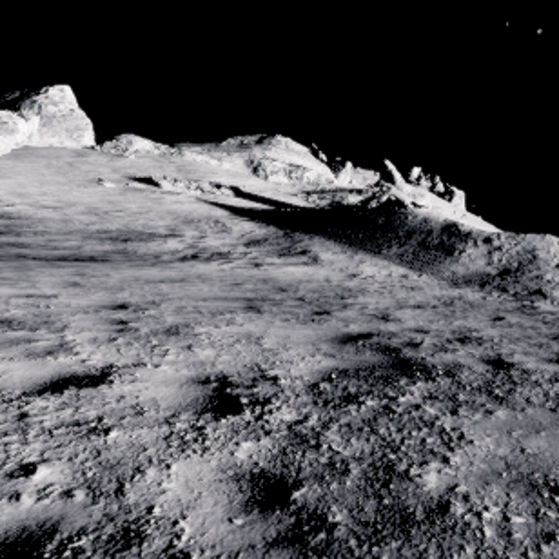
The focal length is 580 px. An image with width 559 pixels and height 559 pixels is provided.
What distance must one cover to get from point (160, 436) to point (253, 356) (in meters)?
2.26

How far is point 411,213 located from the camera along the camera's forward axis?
103 ft

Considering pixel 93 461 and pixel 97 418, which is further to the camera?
pixel 97 418

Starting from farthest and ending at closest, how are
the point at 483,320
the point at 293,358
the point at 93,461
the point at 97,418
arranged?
the point at 483,320 > the point at 293,358 > the point at 97,418 > the point at 93,461

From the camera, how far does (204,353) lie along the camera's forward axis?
18.5ft

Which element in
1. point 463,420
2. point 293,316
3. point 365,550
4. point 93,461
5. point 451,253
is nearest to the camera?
point 365,550

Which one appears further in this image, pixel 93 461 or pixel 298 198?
pixel 298 198

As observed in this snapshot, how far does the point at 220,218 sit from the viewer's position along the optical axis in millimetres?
33901

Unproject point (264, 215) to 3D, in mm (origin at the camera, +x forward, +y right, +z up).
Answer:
(36648, -646, 3878)

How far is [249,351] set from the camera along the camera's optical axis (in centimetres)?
591

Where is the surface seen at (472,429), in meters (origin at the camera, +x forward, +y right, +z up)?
(3.76, 1.32, -1.03)

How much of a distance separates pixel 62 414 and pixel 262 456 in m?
1.24

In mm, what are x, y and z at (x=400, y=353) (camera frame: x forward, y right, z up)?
(6334, 1375, -834)

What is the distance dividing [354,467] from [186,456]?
91 cm

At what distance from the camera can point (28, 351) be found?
5.05 metres

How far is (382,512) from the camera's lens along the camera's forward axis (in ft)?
8.60

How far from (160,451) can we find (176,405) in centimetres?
78

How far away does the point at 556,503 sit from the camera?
8.66ft

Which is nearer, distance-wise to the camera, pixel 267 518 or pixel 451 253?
pixel 267 518

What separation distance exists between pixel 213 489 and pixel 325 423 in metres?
1.21

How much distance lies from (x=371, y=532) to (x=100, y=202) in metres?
31.4

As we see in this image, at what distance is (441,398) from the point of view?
4.51 metres

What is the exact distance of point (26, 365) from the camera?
183 inches
